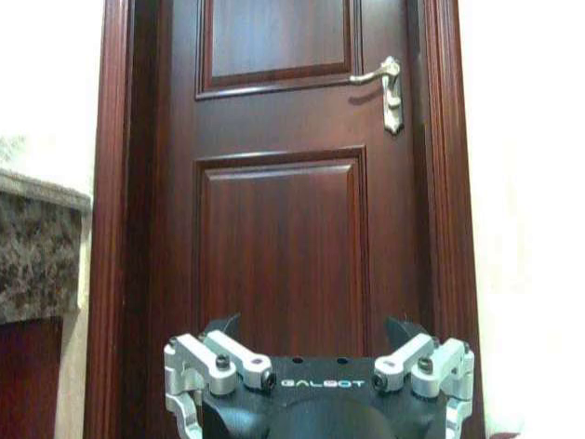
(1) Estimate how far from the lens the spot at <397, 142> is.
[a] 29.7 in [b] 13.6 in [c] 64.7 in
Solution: a
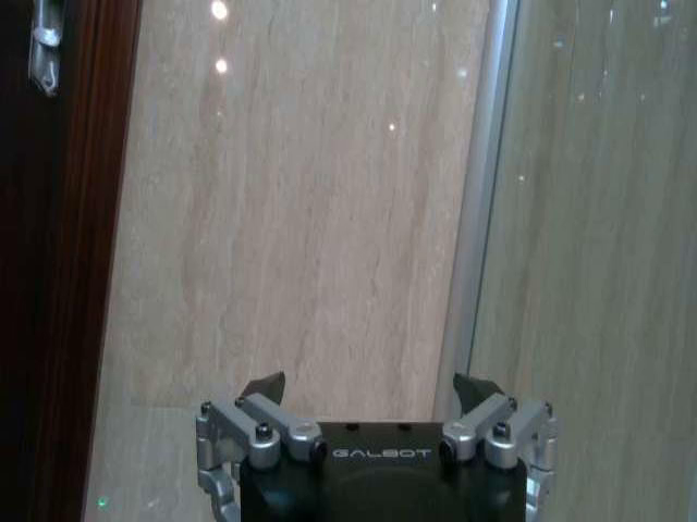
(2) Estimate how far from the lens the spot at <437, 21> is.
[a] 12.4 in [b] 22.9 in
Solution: b
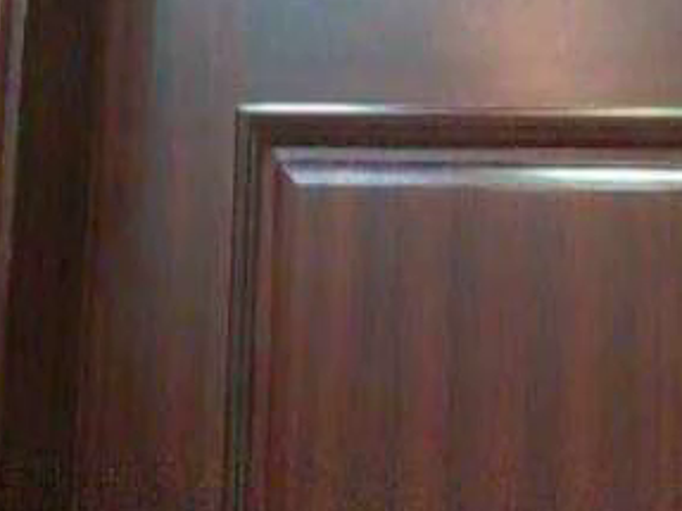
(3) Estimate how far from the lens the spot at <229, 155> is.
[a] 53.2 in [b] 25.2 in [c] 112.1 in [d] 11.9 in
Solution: b
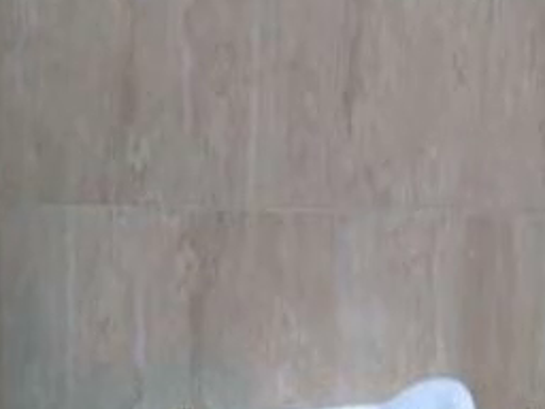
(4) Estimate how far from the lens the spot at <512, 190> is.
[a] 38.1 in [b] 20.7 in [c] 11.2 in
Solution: b
